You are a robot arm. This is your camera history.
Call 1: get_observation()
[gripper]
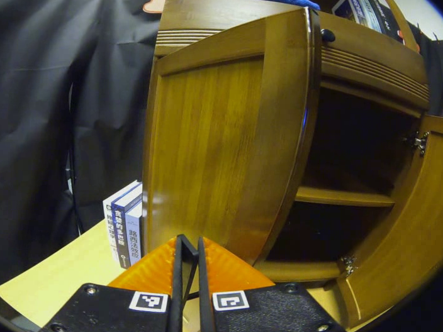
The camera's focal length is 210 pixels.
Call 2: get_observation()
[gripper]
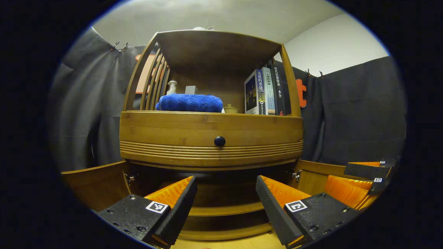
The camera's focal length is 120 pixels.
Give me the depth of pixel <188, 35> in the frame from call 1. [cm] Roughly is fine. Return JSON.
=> {"result_cm": 25}
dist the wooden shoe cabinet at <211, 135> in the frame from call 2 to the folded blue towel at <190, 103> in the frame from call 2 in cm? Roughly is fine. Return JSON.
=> {"result_cm": 11}
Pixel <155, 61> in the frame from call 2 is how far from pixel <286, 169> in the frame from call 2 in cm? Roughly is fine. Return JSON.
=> {"result_cm": 73}
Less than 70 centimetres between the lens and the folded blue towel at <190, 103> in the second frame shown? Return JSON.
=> {"result": true}
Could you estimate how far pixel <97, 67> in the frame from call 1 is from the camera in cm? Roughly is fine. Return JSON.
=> {"result_cm": 53}
